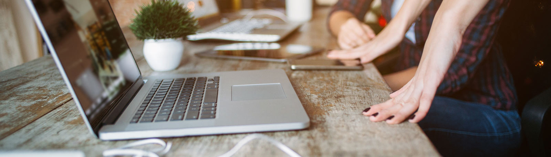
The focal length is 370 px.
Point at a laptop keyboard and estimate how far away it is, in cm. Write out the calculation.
Location: (179, 100)
Edges: (130, 121), (217, 91)
Span in the image = √((217 - 130)² + (121 - 91)²) = 92 px
Real span ≈ 13.0 cm
Depth = focal length · real span / span in the image = 370 · 13.0 / 92 = 52.3 cm
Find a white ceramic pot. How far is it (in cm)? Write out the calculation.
Location: (163, 54)
Edges: (143, 54), (183, 52)
Span in the image = √((183 - 143)² + (54 - 52)²) = 40 px
Real span ≈ 7.8 cm
Depth = focal length · real span / span in the image = 370 · 7.8 / 40 = 72.2 cm
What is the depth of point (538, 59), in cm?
66.5
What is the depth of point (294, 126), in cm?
45.3
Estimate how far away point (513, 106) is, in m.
0.715
